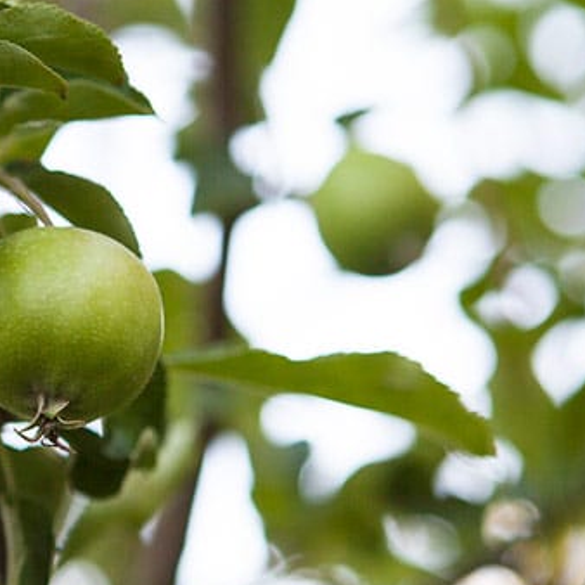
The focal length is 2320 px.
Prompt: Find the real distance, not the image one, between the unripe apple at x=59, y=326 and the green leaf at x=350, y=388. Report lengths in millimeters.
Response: I'd say 110 millimeters.

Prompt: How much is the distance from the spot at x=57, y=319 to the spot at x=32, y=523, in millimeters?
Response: Best guess: 89 millimeters.

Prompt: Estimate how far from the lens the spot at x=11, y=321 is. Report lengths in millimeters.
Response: I'd estimate 473 millimeters.

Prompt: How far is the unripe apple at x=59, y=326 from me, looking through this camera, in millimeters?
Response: It's 469 millimeters away.

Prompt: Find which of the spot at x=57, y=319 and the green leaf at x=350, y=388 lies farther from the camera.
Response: The green leaf at x=350, y=388 is the farther one.

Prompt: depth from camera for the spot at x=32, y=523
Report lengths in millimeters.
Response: Around 545 millimeters.

